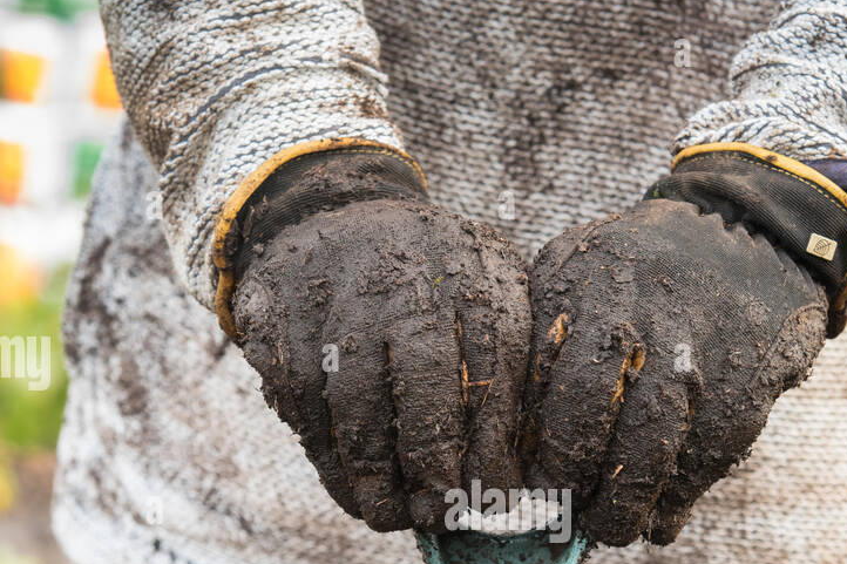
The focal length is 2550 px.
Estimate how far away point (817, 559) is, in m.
1.234
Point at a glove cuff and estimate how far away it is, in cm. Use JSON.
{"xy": [785, 210], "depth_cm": 102.1}
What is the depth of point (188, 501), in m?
1.287
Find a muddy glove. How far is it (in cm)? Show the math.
Pixel: (685, 328)
Opposite edges: (561, 486), (832, 162)
Apparent size = √((832 − 561)² + (486 − 162)²) = 422 px
Real size ≈ 16.6 cm
Depth = focal length × real size / apparent size = 2550 × 16.6 / 422 = 100.3 cm
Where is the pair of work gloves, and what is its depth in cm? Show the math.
Pixel: (542, 340)
Opposite edges: (243, 350), (840, 311)
Apparent size = √((840 − 243)² + (350 − 311)²) = 598 px
Real size ≈ 23.5 cm
Depth = focal length × real size / apparent size = 2550 × 23.5 / 598 = 100.2 cm
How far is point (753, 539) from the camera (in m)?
1.230
